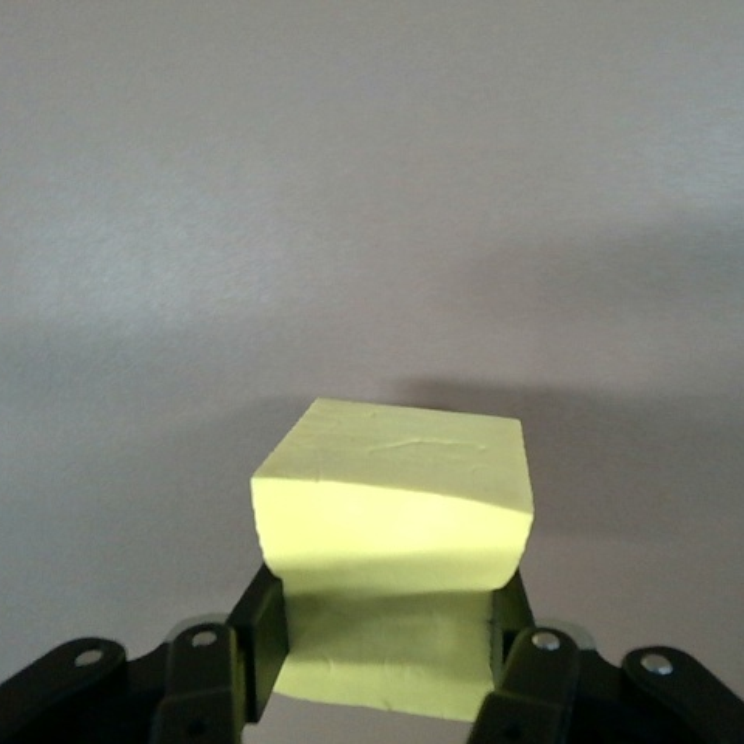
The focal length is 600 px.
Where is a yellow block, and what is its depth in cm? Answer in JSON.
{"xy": [394, 512], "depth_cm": 13.1}
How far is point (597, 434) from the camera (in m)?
0.24
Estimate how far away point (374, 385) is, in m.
0.24
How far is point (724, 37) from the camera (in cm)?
20.9
